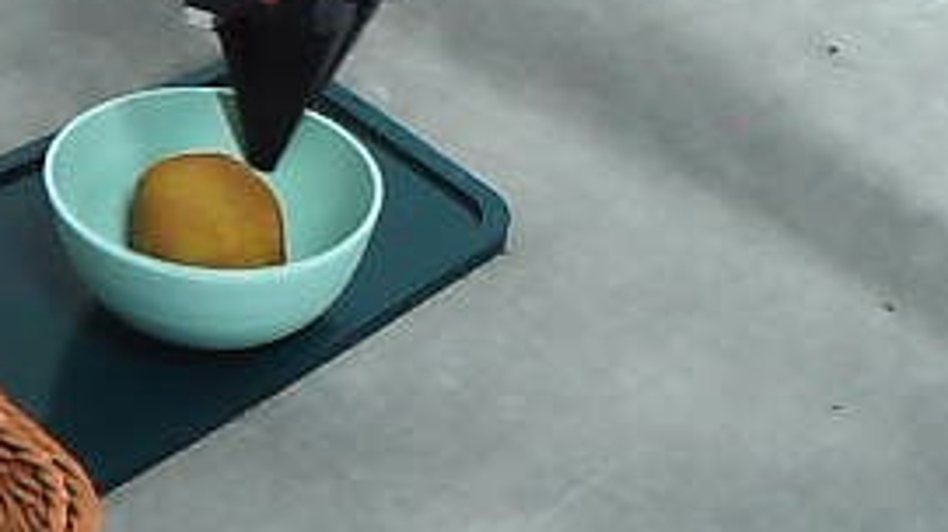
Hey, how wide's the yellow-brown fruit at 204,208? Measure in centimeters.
My estimate is 5 centimeters.

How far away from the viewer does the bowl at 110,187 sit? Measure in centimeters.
It's 60 centimeters away.

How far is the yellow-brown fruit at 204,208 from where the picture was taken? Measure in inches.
Maybe 22 inches.

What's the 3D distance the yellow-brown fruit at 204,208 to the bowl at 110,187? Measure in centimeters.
5 centimeters

